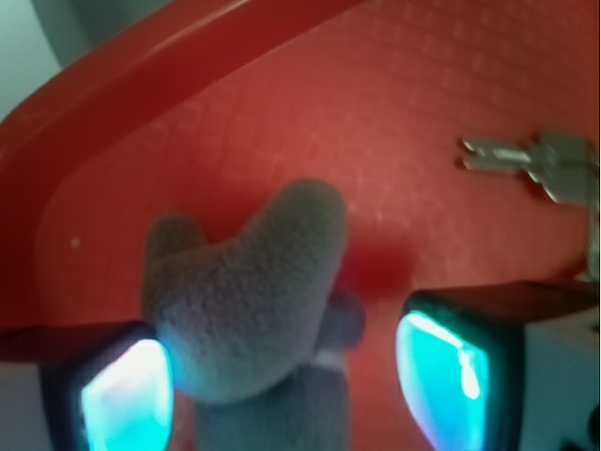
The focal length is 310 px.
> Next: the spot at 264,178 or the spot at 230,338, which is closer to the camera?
In the depth comparison of the spot at 264,178 and the spot at 230,338, the closer one is the spot at 230,338.
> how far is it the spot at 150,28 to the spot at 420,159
The Euclidean distance from the spot at 150,28 to the spot at 420,159 measures 81 millimeters.
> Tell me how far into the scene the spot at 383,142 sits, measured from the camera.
The spot at 383,142 appears at a camera distance of 91 millimeters.
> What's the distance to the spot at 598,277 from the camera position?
The camera is separated from the spot at 598,277 by 90 millimeters.
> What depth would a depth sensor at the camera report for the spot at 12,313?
The camera is separated from the spot at 12,313 by 88 millimeters.
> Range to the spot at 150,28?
The picture puts the spot at 150,28 at a depth of 72 millimeters.
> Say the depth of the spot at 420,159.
Looking through the camera, the spot at 420,159 is about 91 millimeters away.
